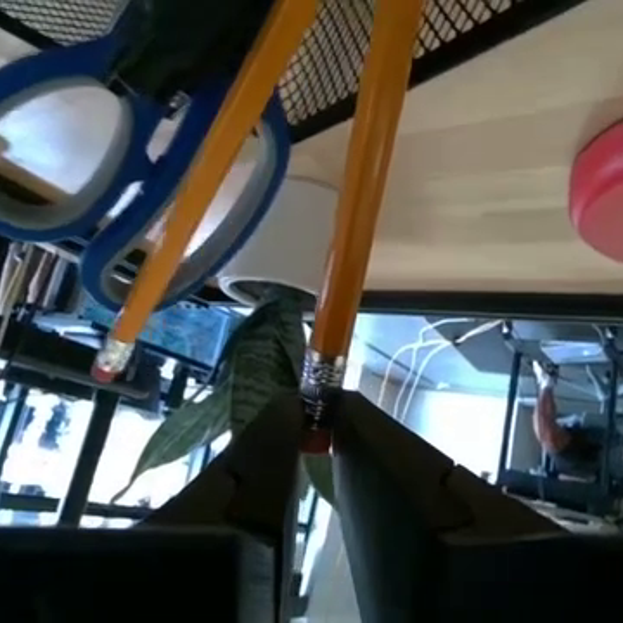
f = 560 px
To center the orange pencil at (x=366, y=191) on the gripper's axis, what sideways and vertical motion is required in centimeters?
right: 0.8 cm, then up: 4.2 cm

